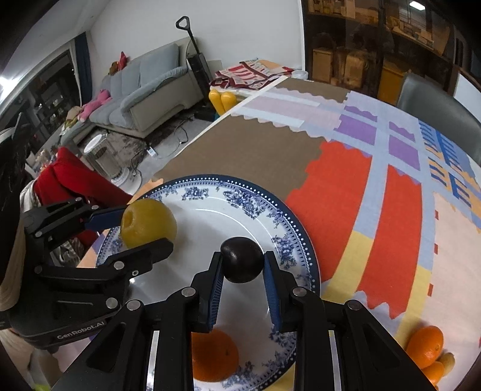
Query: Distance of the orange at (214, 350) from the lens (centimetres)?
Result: 8.8 cm
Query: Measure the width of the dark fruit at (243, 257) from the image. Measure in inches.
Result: 1.0 in
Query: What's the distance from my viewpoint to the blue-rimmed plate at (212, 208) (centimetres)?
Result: 17.9 cm
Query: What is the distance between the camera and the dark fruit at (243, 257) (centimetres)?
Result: 10.5 cm
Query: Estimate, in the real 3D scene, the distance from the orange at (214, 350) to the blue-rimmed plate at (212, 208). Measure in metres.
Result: 0.127 m
